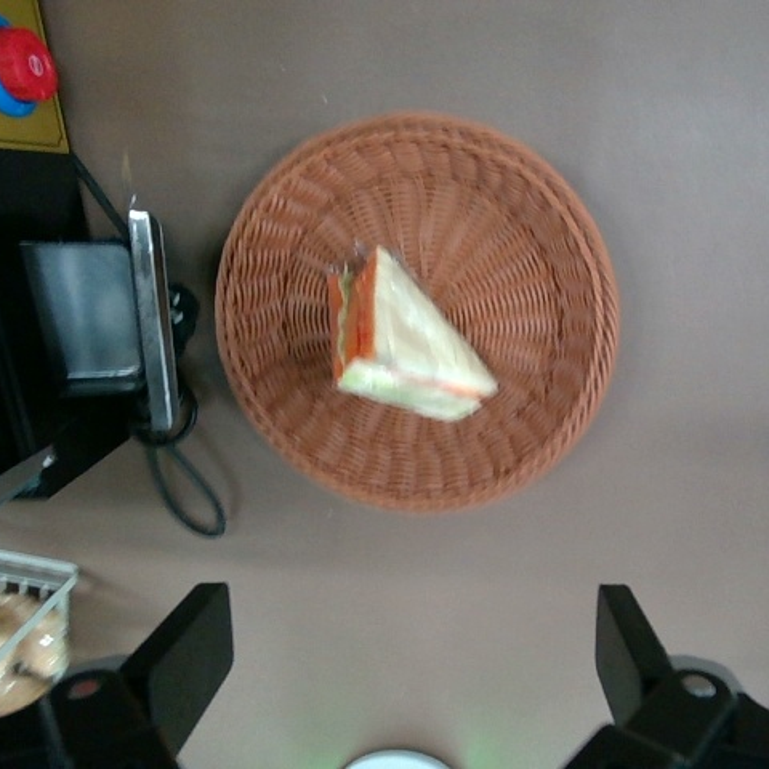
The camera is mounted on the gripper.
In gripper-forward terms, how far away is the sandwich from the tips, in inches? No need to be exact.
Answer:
That'd be 10 inches.
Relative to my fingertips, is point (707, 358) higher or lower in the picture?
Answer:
Point (707, 358) is higher in the picture.
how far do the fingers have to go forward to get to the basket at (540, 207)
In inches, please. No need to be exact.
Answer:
11 inches from the fingertips.
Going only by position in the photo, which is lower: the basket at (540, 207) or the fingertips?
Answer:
In the photo, the fingertips appear lower than the basket at (540, 207).
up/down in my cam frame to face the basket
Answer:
That's a move up.
